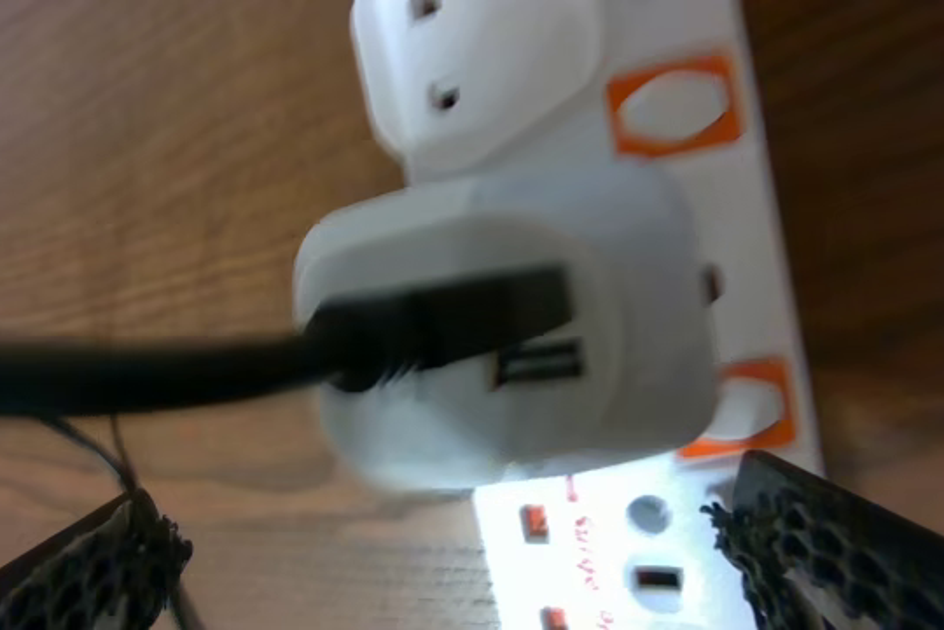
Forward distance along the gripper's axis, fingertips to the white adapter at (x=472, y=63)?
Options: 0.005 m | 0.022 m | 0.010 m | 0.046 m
0.046 m
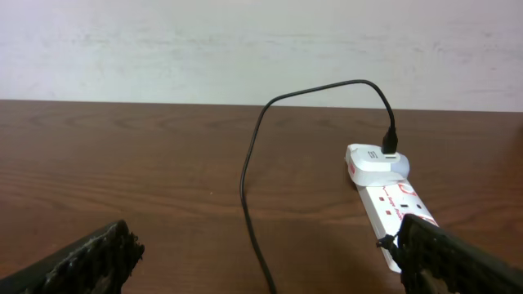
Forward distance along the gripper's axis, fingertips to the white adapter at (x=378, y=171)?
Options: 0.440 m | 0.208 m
0.208 m
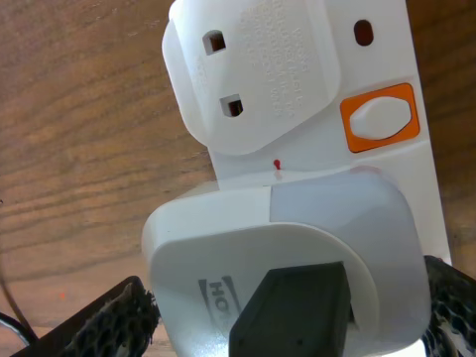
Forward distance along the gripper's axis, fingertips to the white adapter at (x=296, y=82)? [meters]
0.019 m
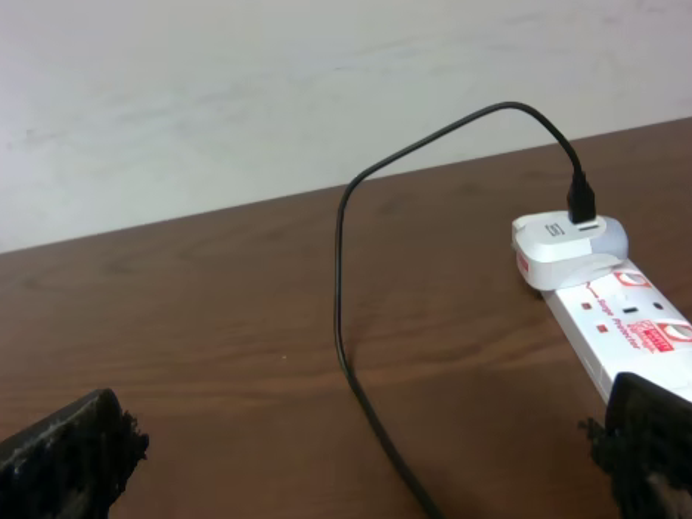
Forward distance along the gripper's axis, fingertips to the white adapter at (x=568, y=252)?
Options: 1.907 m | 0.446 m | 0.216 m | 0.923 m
0.216 m
